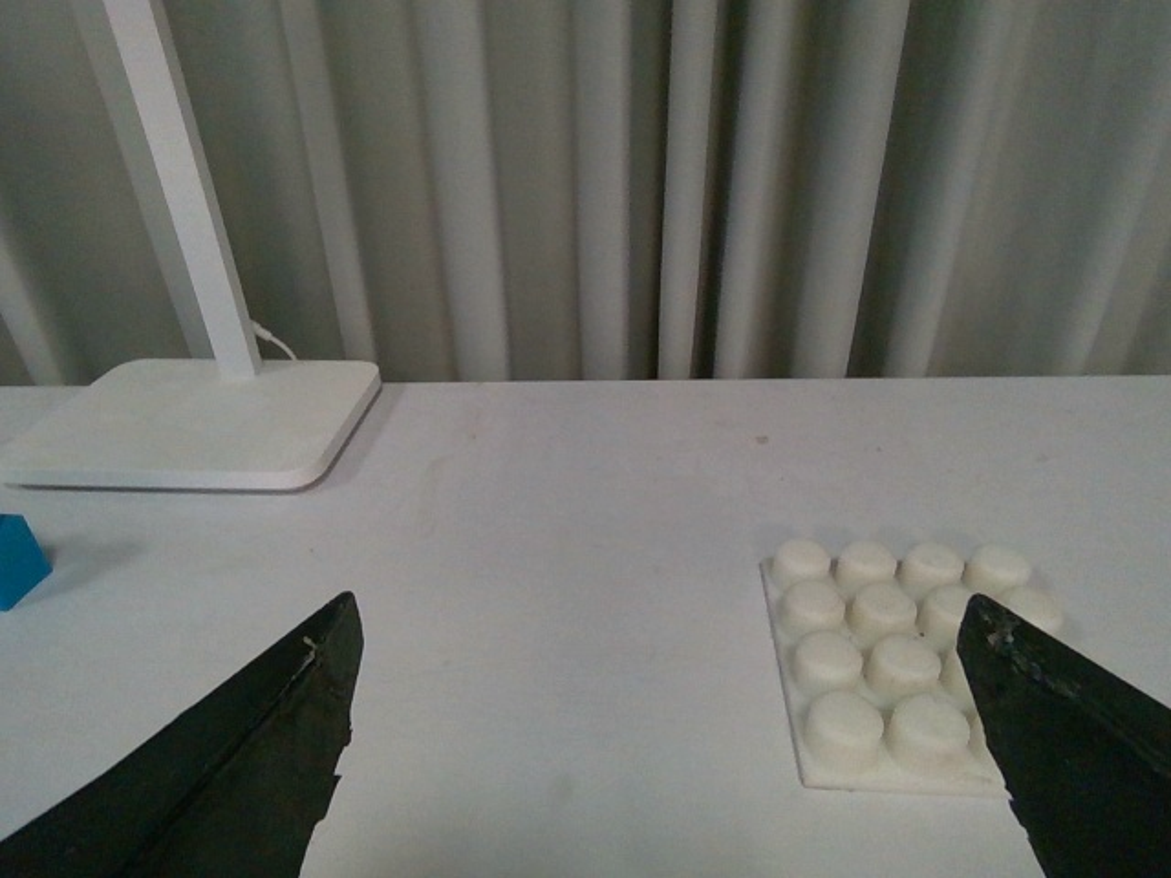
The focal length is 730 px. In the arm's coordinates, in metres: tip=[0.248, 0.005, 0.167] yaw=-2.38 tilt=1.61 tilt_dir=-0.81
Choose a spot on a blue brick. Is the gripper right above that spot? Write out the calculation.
Blue brick: at (15, 558)
Spot straight below the gripper: below the image
Error right in the image: about -0.294 m
Error up in the image: about 0.209 m
Image right, in the arm's axes = (cos(yaw), sin(yaw)) = (cos(-2.38), sin(-2.38)) = (-0.724, -0.690)
Image up, in the arm's axes = (-sin(yaw), cos(yaw)) = (0.690, -0.724)
Move = error right * image right + error up * image up = -0.294 * (-0.724, -0.690) + 0.209 * (0.690, -0.724) = (0.357, 0.052) m
Target = tip + move = (0.248, 0.005) + (0.357, 0.052) = (0.605, 0.057) m
Length of the move = sqrt(0.357^2 + 0.052^2) = 0.361 m
Lined up (within 0.02 m)? 0.361 >= 0.02, so no
